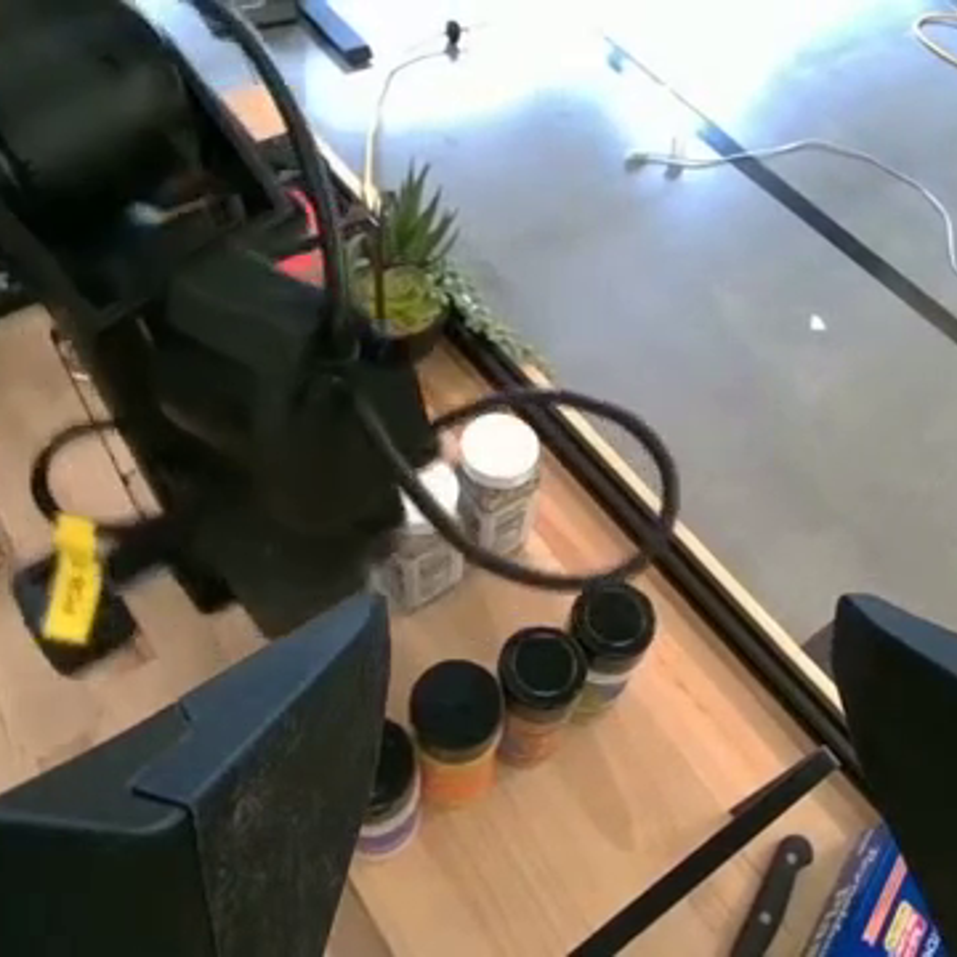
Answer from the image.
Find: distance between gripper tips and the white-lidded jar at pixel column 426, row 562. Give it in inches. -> About 15.5 in.
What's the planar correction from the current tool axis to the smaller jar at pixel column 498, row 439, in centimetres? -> Left: 3.2 cm and down: 9.4 cm.
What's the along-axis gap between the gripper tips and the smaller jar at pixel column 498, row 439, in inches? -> About 14.7 in.
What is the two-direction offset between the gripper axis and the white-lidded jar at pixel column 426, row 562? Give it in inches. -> Left: 2.9 in and down: 6.3 in.
